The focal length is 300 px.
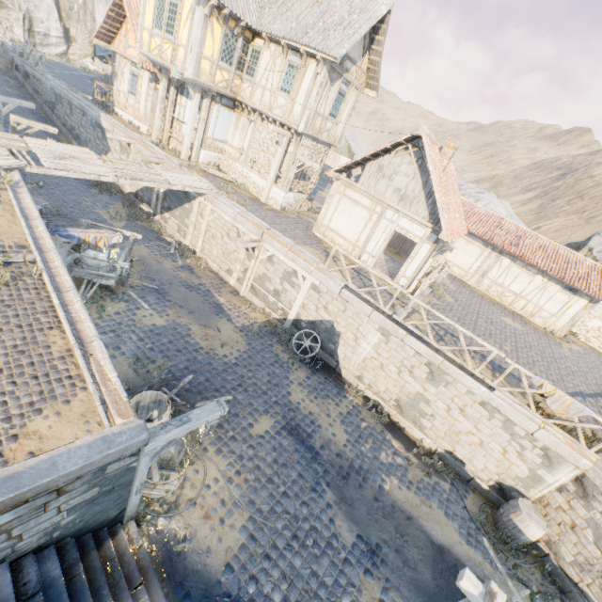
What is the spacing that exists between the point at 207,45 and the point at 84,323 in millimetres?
14168

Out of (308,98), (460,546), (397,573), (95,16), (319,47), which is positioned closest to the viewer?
(397,573)

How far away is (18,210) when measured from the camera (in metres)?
7.37

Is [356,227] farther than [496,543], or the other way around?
[356,227]

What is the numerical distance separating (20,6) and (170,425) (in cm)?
5683

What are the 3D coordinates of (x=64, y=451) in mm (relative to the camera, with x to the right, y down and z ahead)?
(-3042, 1929, 3871)

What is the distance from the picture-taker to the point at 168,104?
55.3ft

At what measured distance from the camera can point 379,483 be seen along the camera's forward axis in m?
9.14

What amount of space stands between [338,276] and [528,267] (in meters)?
14.4

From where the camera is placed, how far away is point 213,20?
13.0 metres

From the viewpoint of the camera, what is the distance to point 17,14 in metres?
35.5

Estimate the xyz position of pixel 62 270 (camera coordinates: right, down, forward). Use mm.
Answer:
(-5019, -643, 6336)

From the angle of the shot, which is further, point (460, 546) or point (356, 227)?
point (356, 227)

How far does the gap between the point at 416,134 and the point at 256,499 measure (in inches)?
518

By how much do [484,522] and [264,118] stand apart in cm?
1931

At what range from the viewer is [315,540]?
23.6 feet

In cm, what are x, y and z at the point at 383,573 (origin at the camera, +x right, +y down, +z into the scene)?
(197, 652, 721)

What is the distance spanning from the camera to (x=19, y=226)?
7.03 m

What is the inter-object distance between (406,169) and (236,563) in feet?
45.9

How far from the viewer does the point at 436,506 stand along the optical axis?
366 inches

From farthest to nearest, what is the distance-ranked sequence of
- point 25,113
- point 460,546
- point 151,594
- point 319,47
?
point 25,113
point 319,47
point 460,546
point 151,594

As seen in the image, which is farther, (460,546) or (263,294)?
(263,294)

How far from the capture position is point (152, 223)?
1652 centimetres
